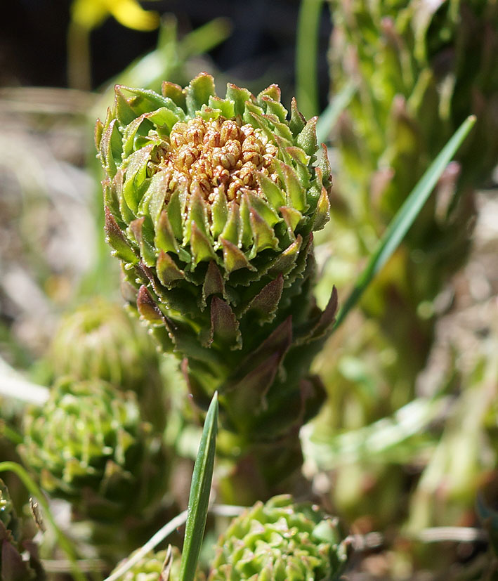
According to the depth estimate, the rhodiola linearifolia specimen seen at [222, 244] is 10.5 cm from the camera.
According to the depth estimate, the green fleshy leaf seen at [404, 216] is 14.6 cm from the camera.
